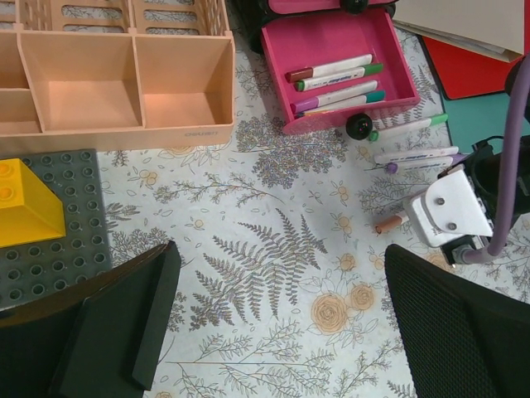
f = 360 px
the green cap at column 374, row 68 lateral offset from the gripper axis = 11.3 centimetres to the right
forward gap from the fingertips along the approach axis to the green cap at column 374, row 68 = 32.9 centimetres
